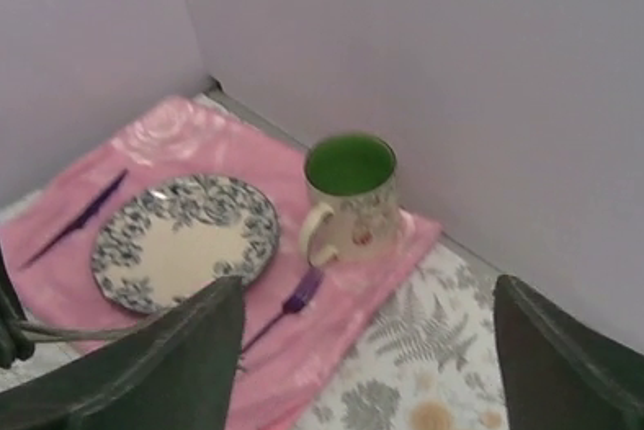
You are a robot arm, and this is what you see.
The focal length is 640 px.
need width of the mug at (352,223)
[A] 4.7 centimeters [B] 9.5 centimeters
B
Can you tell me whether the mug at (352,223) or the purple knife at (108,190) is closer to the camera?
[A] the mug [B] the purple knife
A
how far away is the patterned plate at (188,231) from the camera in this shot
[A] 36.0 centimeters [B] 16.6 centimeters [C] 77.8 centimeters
C
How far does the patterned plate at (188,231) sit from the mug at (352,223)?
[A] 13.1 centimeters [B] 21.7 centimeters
B
